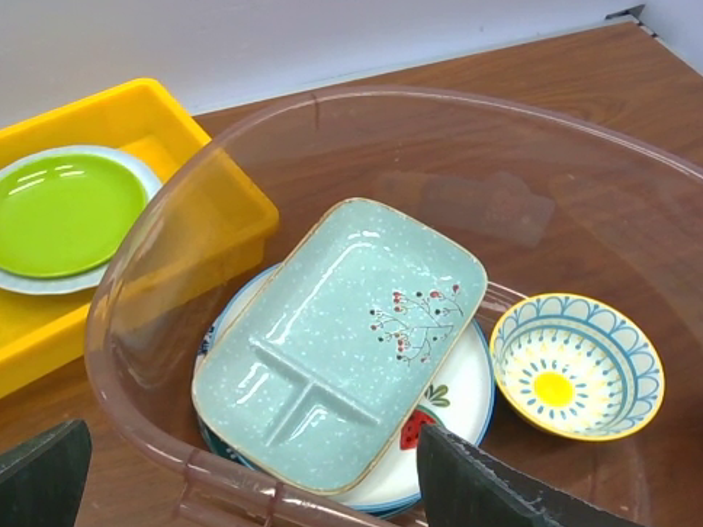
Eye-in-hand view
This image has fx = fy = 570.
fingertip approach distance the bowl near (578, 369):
8.1 in.
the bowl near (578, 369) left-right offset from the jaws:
Right 9.8 in.
